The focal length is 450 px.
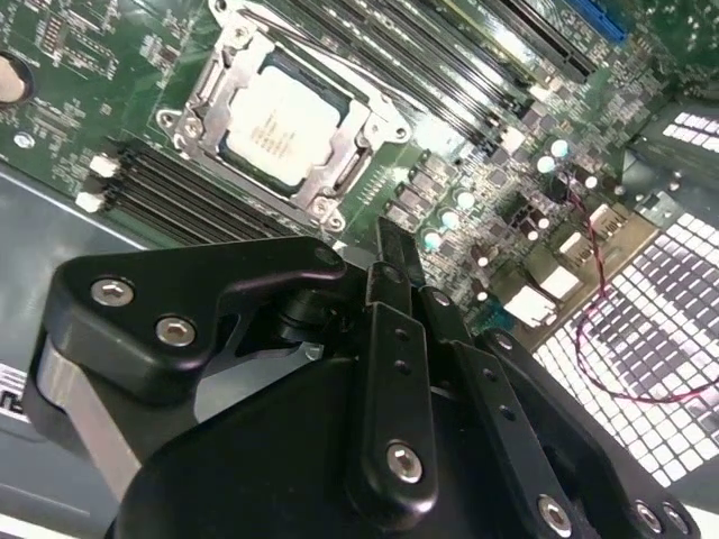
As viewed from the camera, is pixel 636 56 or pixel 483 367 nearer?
pixel 483 367

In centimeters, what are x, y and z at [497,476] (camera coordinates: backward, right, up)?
(-7.1, 2.2, -3.4)

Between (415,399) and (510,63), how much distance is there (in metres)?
0.18

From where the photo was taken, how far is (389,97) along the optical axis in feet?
0.67

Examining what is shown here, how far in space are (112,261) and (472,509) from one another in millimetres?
72

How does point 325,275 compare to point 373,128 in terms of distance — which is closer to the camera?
point 325,275

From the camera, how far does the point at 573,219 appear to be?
23.2 centimetres

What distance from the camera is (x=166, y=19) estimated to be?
0.624ft

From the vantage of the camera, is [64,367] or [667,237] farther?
[667,237]

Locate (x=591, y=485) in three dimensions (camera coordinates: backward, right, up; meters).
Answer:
(-0.086, 0.046, -0.043)

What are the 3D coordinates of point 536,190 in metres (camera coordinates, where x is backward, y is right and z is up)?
(-0.230, 0.093, 0.040)

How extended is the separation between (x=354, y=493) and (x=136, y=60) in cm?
21.0

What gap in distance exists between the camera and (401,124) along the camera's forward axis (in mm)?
212

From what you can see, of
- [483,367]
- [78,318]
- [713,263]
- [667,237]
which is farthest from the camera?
[667,237]

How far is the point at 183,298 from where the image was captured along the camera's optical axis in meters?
0.08

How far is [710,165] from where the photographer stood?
17.4 centimetres

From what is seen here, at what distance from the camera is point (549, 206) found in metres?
0.23

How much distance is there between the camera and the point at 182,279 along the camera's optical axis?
0.08m

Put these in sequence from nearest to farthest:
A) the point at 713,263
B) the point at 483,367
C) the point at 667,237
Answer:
the point at 483,367
the point at 713,263
the point at 667,237

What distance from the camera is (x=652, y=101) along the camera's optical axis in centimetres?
21.1

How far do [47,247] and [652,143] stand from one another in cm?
30.6

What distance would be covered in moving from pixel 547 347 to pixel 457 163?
0.344 feet

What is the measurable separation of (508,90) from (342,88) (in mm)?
76
